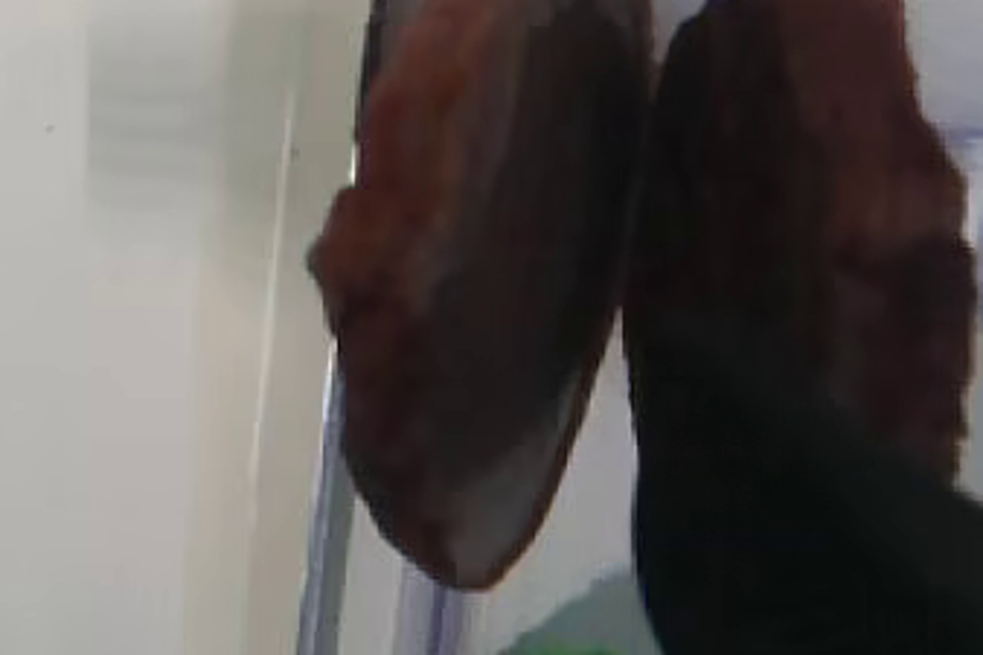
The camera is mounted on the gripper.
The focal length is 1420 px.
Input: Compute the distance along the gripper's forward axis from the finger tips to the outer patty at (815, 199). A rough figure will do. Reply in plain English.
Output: To be level with the outer patty at (815, 199), the gripper must still advance 3 centimeters.
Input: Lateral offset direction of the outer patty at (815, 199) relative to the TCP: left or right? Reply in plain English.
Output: Horizontally, the outer patty at (815, 199) is offset from the gripper to the right.
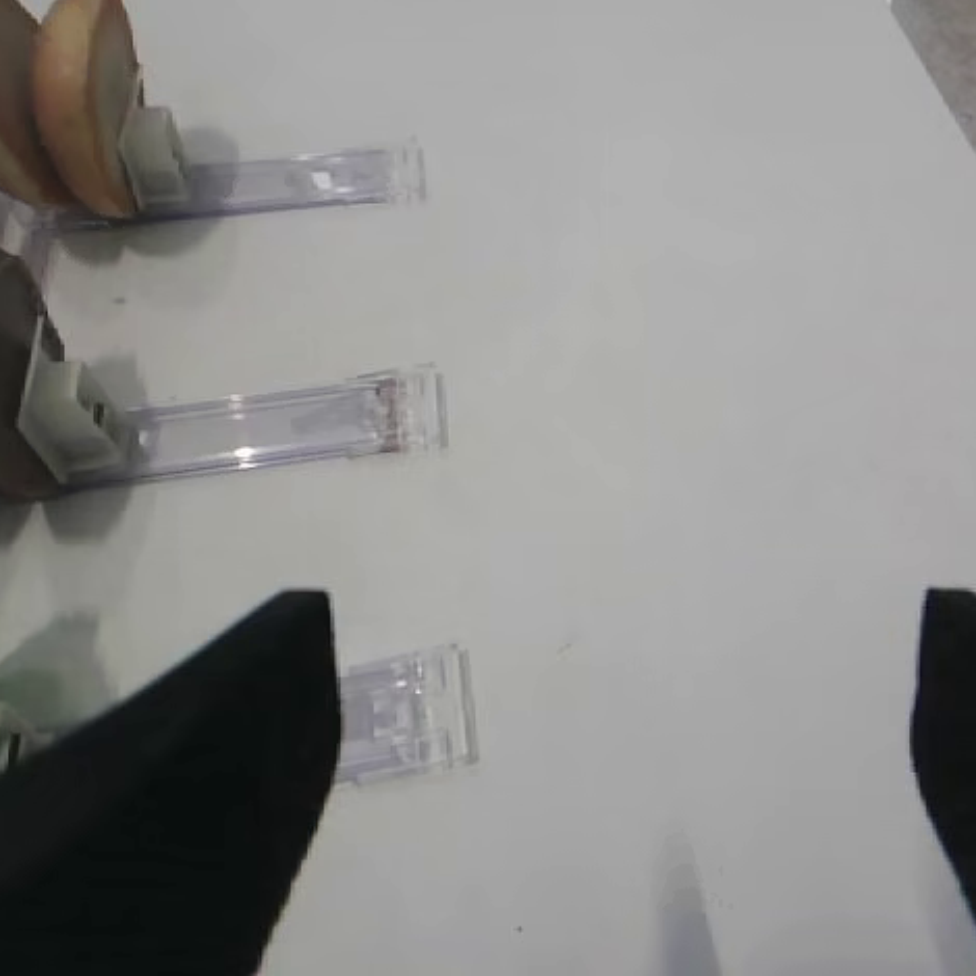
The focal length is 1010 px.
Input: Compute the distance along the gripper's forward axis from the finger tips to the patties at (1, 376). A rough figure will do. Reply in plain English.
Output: To be level with the patties at (1, 376), the gripper must still advance 22 centimeters.
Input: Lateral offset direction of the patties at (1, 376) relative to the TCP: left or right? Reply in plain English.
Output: Horizontally, the patties at (1, 376) is offset from the gripper to the left.
